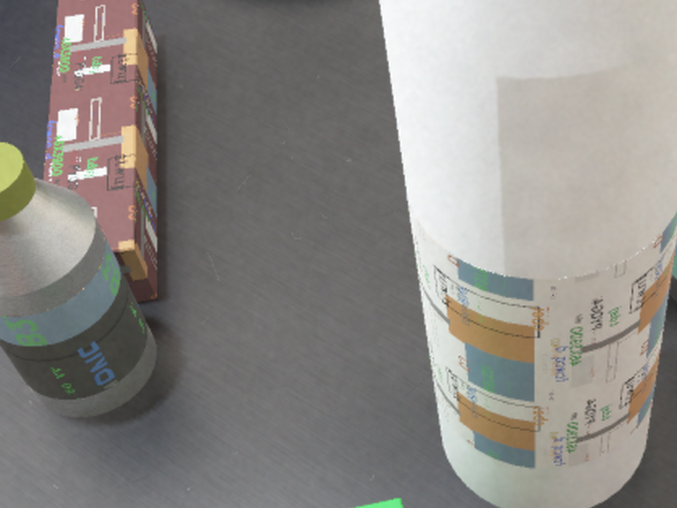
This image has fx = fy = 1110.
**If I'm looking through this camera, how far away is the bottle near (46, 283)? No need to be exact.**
44 cm

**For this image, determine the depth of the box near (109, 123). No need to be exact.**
57 cm

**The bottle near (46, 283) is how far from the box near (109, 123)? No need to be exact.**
15 cm

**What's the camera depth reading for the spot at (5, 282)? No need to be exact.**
43 cm

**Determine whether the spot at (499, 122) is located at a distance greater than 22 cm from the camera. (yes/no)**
yes

